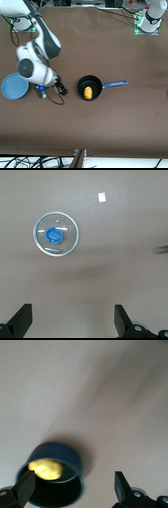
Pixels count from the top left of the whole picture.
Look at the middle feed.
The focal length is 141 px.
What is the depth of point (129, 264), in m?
0.574
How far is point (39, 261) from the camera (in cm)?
56.6
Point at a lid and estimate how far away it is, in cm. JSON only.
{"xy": [56, 233], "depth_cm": 49.7}
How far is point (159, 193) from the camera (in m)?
0.511
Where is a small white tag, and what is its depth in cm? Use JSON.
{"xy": [102, 197], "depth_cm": 51.2}
